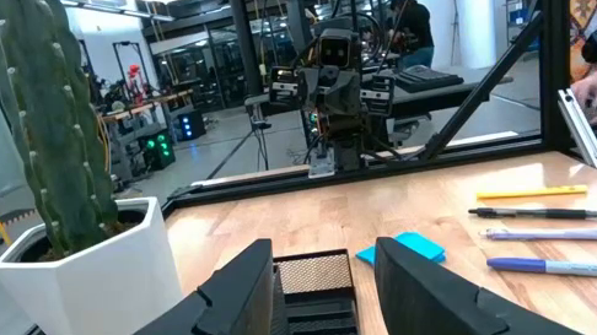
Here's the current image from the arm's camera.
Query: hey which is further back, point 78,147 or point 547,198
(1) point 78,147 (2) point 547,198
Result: 2
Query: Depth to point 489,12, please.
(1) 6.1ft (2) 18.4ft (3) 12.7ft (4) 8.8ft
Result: 2
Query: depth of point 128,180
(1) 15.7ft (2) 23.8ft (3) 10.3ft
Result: 1
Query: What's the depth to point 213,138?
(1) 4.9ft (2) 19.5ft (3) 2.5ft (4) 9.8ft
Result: 2
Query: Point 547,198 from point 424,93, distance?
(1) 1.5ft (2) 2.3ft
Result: 2
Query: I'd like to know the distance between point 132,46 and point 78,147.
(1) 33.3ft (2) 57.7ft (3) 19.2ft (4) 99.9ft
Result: 3
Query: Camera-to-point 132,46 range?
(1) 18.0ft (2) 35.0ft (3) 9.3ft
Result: 1
